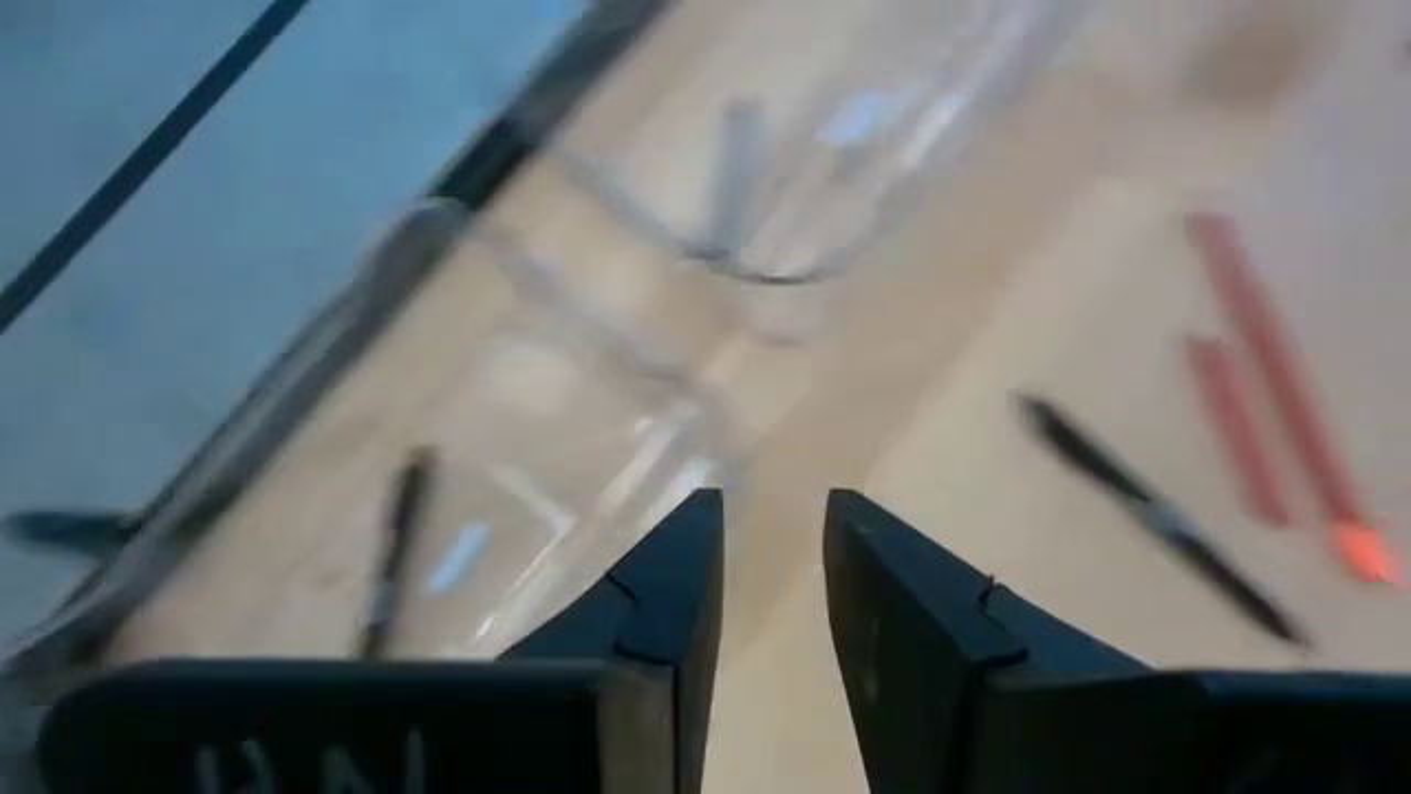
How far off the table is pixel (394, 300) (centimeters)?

0.0 cm

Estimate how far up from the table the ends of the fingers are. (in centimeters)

22.0 cm

